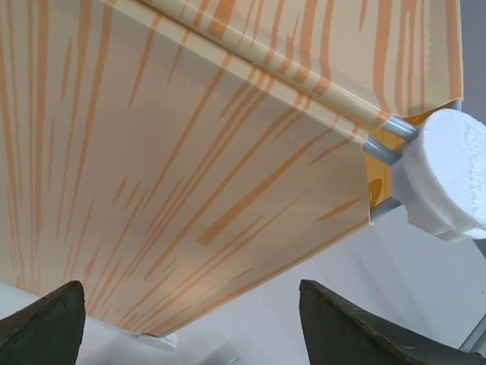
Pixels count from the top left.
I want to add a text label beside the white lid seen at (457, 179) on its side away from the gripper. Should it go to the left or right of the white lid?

Right

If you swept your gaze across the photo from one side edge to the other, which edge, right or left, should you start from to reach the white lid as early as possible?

Right

